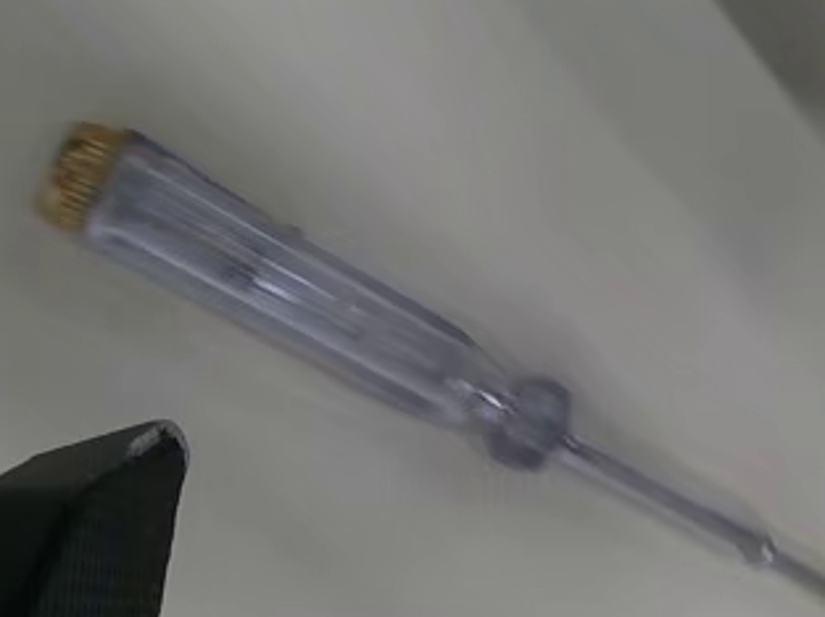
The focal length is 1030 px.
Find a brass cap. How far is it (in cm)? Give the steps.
Position in the image: (85, 159)
Opposite edges: (55, 225), (100, 127)
Span in the image = sqrt((100 - 55)^2 + (225 - 127)^2) = 108 px
Physical span: about 1.3 cm
Depth = focal length * physical span / span in the image = 1030 * 1.3 / 108 = 12.4 cm
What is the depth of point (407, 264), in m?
0.127
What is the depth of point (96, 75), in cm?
11.5
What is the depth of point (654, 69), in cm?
12.3
